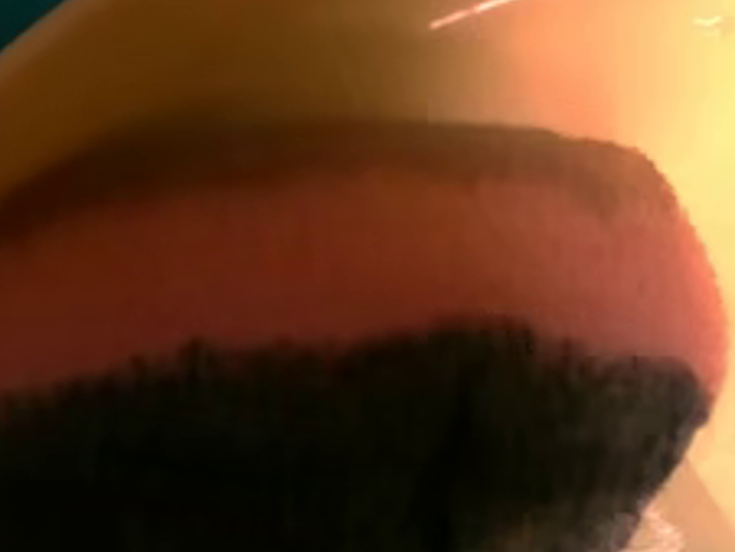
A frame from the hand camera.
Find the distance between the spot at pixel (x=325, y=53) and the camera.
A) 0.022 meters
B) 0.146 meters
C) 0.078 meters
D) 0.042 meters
C
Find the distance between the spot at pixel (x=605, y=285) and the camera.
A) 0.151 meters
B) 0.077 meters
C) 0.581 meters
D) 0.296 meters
B
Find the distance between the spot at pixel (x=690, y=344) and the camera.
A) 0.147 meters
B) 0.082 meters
B
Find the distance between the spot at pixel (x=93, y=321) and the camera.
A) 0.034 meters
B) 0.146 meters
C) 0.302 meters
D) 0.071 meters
D
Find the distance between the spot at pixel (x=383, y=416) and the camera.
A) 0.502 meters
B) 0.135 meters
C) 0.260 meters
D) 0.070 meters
D
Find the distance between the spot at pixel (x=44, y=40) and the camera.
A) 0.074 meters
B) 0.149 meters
A
